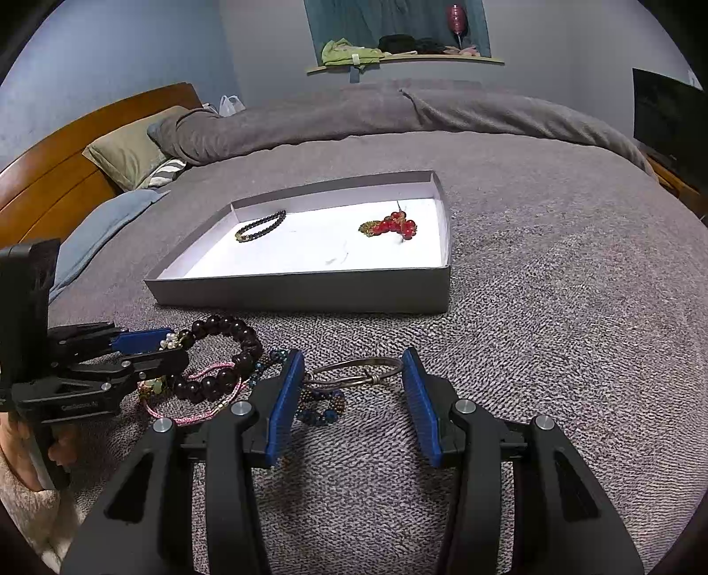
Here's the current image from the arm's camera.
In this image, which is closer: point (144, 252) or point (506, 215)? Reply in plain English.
Of point (144, 252) and point (506, 215), the lower depth value goes to point (506, 215).
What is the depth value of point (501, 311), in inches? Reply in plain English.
Point (501, 311) is at a depth of 6.1 in.
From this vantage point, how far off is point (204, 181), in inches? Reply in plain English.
From the lens, point (204, 181) is about 26.7 in away.
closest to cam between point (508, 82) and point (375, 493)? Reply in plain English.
The nearer to the camera, of point (508, 82) and point (375, 493), is point (375, 493).
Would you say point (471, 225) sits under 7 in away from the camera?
nope
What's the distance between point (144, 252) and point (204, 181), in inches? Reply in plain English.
The distance of point (144, 252) from point (204, 181) is about 15.0 in.
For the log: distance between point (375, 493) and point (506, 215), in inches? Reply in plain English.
The 3D distance between point (375, 493) and point (506, 215) comes to 10.6 in.
